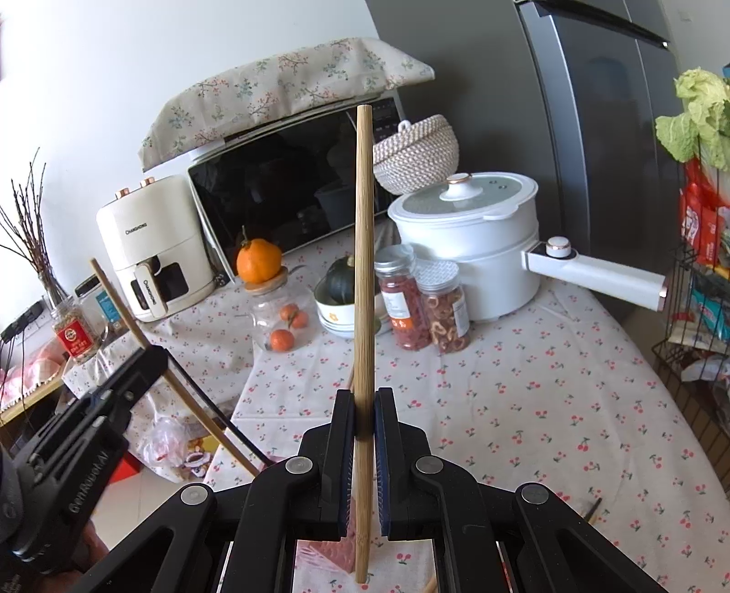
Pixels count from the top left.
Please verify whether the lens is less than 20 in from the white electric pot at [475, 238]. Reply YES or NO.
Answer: YES.
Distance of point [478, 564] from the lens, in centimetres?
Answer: Roughly 4.7 cm.
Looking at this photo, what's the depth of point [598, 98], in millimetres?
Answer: Roughly 447 mm.
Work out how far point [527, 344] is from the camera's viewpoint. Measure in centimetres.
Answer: Roughly 43.1 cm.
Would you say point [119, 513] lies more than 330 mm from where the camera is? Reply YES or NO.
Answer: YES.
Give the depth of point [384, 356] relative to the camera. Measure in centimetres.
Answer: Roughly 50.7 cm.
